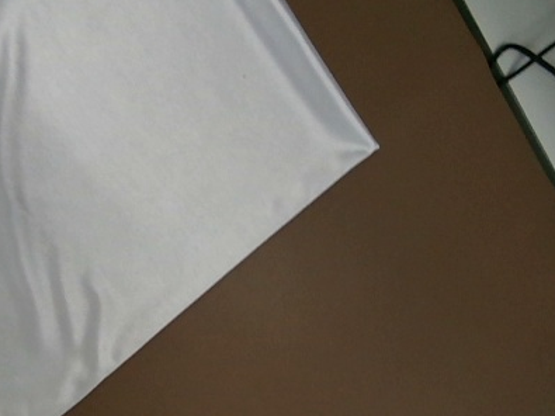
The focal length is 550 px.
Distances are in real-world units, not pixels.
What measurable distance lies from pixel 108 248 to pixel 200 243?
94mm

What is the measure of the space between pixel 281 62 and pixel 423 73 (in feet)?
0.552

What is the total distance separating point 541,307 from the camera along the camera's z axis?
0.734m

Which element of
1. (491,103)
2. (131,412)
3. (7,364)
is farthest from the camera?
(491,103)

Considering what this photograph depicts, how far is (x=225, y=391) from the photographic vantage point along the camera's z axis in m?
0.589

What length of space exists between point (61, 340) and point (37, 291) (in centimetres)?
5.6

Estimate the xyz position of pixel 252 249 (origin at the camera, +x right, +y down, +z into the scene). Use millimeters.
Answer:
(-28, 45, 584)

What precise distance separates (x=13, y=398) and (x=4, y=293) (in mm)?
110

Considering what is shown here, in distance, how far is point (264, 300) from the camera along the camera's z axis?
595mm

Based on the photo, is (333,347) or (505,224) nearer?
(333,347)

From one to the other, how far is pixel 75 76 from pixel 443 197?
429mm

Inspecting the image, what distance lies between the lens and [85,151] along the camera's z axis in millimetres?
512

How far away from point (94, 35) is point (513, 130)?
0.490 m

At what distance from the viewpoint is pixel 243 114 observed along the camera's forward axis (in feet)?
1.859

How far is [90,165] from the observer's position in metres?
0.516

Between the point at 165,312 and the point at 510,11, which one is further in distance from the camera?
the point at 510,11

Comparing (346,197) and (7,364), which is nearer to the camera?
(7,364)

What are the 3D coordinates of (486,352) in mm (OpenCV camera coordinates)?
(264, 184, 711)

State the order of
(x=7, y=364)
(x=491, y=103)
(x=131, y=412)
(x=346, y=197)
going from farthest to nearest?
(x=491, y=103)
(x=346, y=197)
(x=131, y=412)
(x=7, y=364)

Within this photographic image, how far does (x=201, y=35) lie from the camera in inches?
21.38

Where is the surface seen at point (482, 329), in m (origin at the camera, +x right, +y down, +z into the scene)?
(0.256, 0.154, 0.705)

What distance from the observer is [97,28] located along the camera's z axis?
506 mm

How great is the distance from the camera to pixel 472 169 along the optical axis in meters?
0.673
